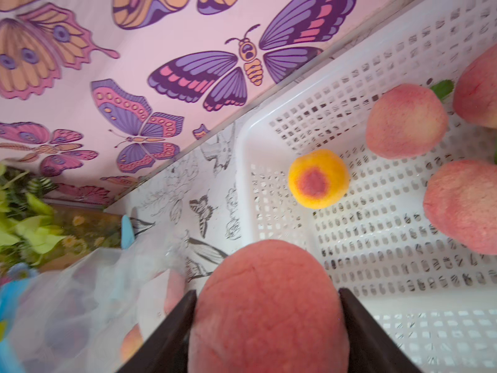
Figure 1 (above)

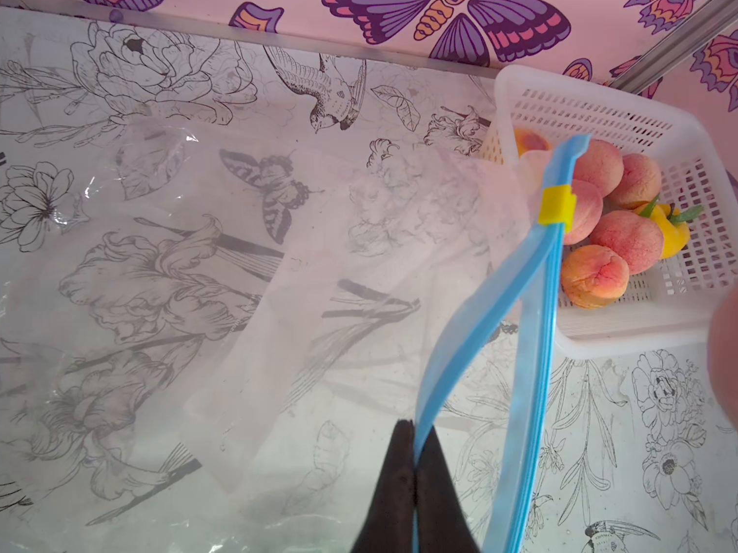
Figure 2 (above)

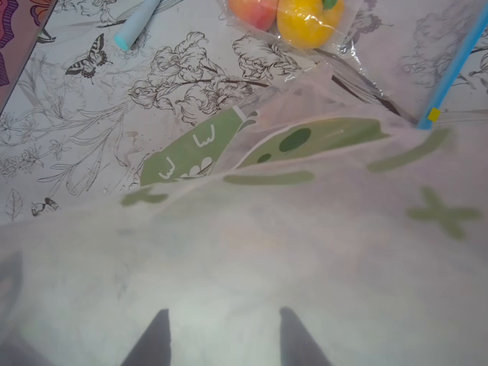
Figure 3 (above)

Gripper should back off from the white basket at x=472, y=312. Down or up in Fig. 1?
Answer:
up
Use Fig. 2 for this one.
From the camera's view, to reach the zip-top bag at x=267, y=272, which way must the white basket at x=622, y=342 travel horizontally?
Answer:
left
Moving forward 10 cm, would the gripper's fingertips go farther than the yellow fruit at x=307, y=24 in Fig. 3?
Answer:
No
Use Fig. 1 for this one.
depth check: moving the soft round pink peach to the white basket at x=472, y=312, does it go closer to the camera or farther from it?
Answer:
farther
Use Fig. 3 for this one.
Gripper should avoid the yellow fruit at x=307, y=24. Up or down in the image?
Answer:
down
